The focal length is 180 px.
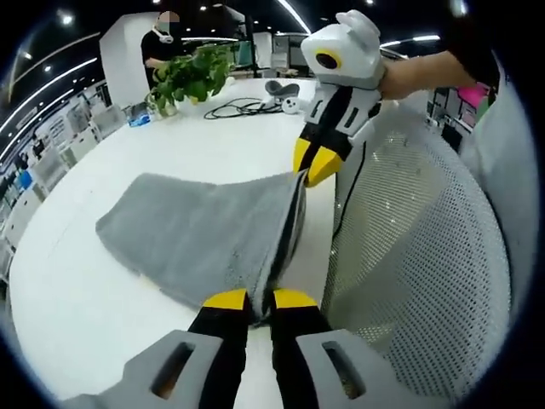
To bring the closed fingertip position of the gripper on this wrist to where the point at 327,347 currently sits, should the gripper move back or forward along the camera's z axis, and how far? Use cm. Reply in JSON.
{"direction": "back", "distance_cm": 7.4}

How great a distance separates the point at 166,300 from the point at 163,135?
55.2 cm

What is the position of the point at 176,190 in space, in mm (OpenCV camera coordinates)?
(-155, -29, 284)

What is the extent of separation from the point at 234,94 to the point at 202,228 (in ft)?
3.11

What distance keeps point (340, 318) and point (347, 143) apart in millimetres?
180

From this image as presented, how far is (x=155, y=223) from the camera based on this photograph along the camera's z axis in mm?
241

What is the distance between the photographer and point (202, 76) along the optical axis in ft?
1.67

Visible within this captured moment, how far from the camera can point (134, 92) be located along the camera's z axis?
191.3cm

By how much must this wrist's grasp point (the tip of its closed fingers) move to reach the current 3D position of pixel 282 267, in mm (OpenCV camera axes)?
(14, -6, 6)

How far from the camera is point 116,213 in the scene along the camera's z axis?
255 millimetres

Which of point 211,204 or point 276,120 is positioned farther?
point 276,120

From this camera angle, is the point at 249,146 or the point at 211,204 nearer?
the point at 211,204

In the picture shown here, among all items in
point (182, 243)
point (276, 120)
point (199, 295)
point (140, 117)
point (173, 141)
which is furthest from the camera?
point (140, 117)

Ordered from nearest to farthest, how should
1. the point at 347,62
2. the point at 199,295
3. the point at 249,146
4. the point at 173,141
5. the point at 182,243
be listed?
the point at 347,62, the point at 199,295, the point at 182,243, the point at 249,146, the point at 173,141

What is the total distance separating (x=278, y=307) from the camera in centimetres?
8.2

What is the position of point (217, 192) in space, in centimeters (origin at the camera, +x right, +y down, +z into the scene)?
(-7.7, -2.3, 27.7)

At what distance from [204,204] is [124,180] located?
29.1 centimetres

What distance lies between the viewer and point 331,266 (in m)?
0.21

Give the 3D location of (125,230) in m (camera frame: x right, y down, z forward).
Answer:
(-0.234, 0.038, 0.232)

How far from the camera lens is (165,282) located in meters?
0.18

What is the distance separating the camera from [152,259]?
0.20 meters

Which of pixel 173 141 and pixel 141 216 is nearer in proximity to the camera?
pixel 141 216

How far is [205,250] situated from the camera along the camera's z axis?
20.8cm

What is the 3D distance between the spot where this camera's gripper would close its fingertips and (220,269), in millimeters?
84

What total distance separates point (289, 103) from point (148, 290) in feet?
2.12

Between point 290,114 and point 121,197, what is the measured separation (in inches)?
22.32

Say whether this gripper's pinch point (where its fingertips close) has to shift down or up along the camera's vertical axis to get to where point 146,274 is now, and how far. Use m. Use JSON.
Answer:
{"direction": "down", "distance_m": 0.037}
